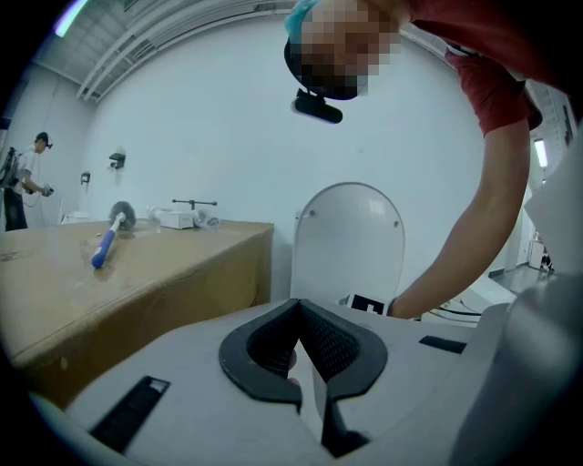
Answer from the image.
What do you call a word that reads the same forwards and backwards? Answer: A word that reads the same both ways is called a palindrome.
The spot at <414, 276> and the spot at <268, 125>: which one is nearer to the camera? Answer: The spot at <268, 125>
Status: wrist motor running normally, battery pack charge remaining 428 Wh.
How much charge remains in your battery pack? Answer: My battery pack has 428 Wh remaining.
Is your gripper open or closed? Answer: My gripper looks closed, with its fingertips together.
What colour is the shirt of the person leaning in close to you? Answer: Dark red
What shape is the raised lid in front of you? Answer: The raised lid is a tall, rounded oval.
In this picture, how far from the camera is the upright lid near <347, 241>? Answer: 38.6 cm
